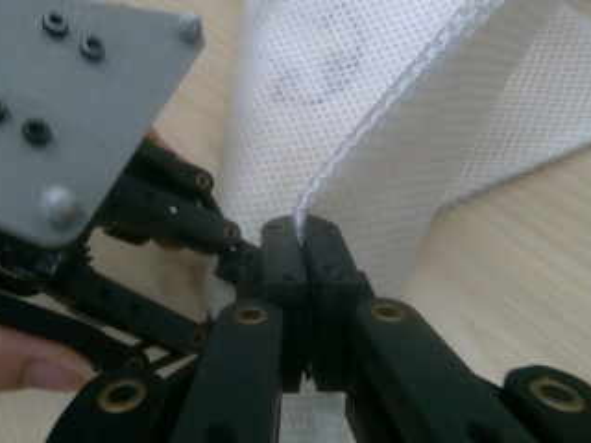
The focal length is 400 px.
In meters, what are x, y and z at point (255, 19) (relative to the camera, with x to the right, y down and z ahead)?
(-0.023, -0.114, 0.225)

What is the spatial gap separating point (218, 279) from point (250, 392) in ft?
0.367

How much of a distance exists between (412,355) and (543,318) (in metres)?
0.108

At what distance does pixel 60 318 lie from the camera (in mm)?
87

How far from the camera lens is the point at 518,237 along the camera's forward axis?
0.168 m

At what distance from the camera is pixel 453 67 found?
14.0 cm

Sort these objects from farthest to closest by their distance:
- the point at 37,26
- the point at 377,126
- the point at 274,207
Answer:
the point at 274,207, the point at 377,126, the point at 37,26

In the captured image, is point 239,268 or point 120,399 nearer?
point 120,399

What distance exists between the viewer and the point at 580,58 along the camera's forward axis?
18.8 cm

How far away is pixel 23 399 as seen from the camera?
17.9 cm

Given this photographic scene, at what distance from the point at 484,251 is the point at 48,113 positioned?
0.161 meters

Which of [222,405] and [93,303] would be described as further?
[93,303]

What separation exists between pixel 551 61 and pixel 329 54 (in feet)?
0.328

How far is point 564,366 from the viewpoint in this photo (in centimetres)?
14.9

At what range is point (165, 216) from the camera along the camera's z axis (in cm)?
12.9

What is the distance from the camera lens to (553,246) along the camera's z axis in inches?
6.49

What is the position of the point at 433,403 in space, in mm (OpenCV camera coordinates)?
(21, 28, 64)

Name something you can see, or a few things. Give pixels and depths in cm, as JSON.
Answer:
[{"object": "wooden table", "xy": [532, 268], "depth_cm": 16.4}]
